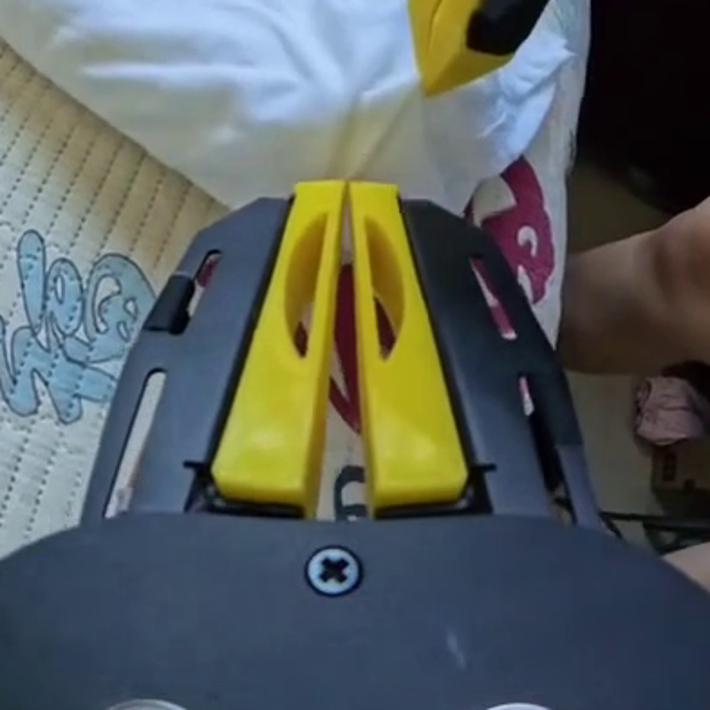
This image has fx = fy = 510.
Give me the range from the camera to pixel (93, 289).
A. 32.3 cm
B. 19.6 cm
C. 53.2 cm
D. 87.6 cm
B.
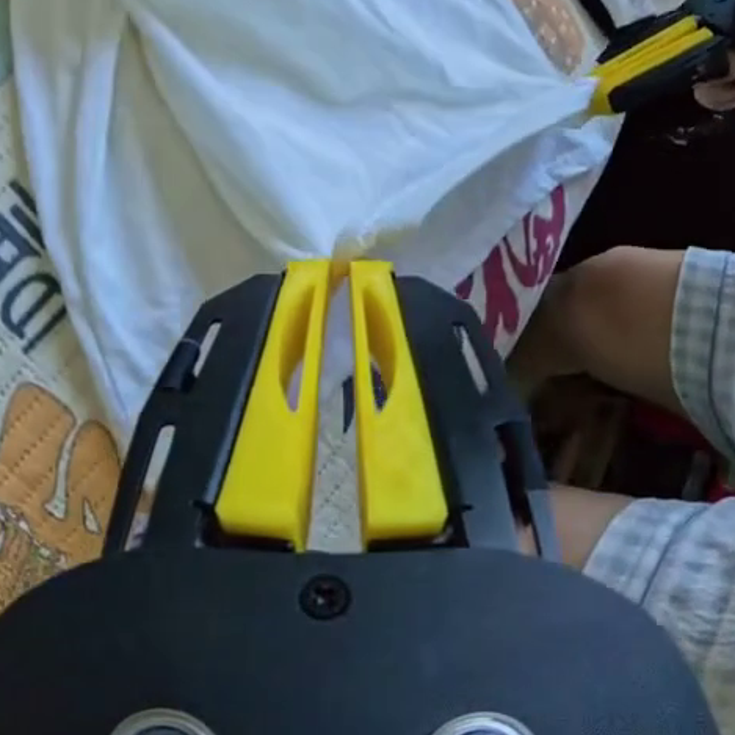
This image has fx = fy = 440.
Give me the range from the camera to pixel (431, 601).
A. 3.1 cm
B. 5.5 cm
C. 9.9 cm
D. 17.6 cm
B.
